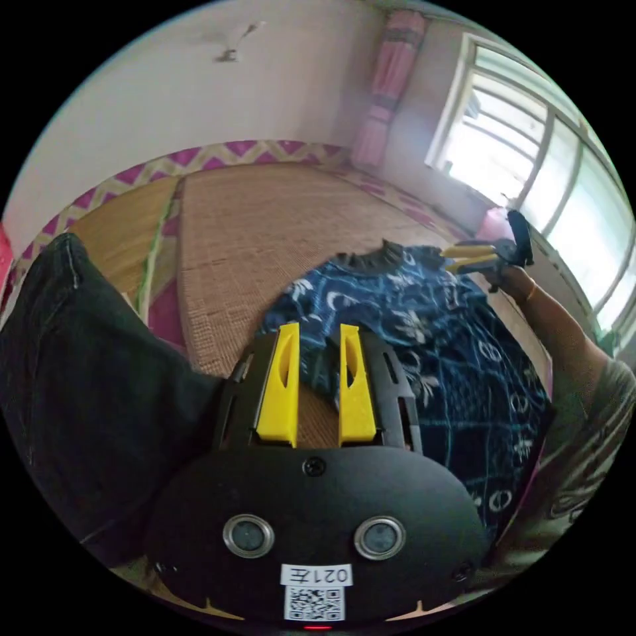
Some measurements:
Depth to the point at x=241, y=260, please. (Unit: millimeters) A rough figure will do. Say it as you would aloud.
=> Three hundred eighty-five millimetres
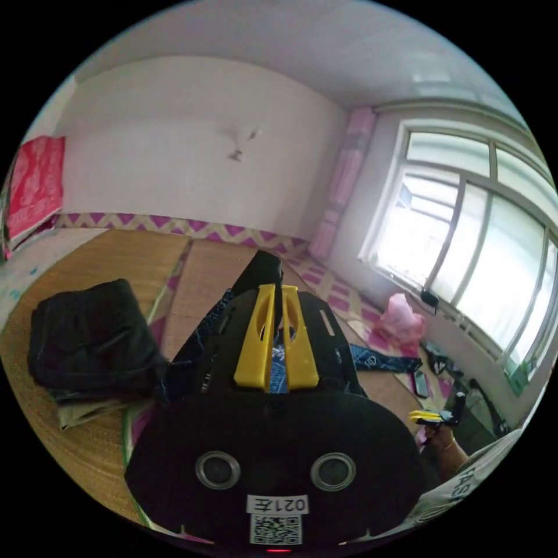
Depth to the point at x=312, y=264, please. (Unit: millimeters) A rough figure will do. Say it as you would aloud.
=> Two thousand fifty-three millimetres
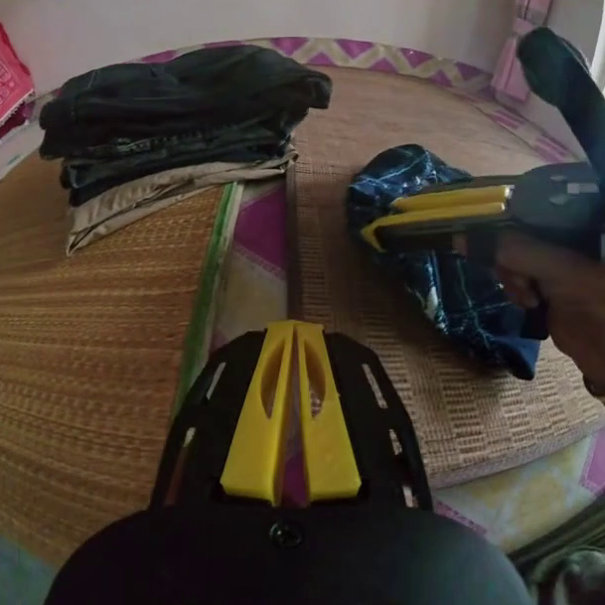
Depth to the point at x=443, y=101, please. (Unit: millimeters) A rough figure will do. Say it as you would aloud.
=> One thousand one hundred three millimetres
